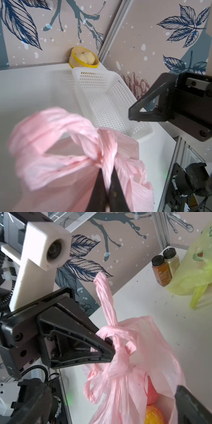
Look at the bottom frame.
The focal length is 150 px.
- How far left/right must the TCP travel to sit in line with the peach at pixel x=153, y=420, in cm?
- From here, 8.3 cm right.
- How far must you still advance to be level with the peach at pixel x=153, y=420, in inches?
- 4.4 in forward.
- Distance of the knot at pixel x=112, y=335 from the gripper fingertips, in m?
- That's about 0.053 m.
